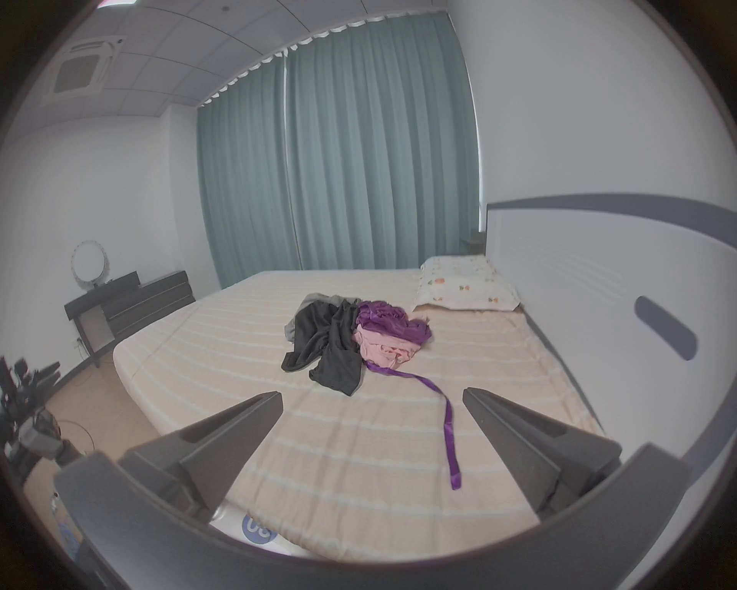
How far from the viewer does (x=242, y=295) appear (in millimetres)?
1210

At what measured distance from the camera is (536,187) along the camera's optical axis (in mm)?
533

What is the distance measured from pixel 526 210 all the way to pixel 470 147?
3.409 feet

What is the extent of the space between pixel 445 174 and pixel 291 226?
4.969 feet

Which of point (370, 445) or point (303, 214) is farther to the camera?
point (303, 214)

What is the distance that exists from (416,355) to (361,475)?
34.9 centimetres

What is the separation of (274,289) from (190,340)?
2.062 ft

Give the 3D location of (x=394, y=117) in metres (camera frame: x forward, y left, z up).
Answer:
(1.278, -0.218, 1.449)

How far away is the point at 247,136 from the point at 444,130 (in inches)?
80.32

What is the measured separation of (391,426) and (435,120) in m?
1.930

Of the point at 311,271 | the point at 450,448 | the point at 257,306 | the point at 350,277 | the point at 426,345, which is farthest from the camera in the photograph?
the point at 311,271

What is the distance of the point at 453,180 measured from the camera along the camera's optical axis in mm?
1392

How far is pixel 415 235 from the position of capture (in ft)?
5.326

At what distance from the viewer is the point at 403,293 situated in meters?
1.011

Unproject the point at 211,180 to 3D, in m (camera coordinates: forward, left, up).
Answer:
(1.957, 2.052, 1.501)

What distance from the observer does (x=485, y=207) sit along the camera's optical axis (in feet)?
4.067

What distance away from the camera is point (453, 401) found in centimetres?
39.3

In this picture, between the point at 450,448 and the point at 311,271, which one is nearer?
the point at 450,448

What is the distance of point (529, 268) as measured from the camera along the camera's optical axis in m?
0.621

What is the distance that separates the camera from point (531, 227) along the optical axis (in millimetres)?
602

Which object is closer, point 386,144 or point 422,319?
point 422,319

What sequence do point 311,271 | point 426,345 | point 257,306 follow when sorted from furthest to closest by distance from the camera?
1. point 311,271
2. point 257,306
3. point 426,345

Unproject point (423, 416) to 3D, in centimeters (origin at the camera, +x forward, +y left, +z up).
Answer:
(37.1, -11.7, -25.5)
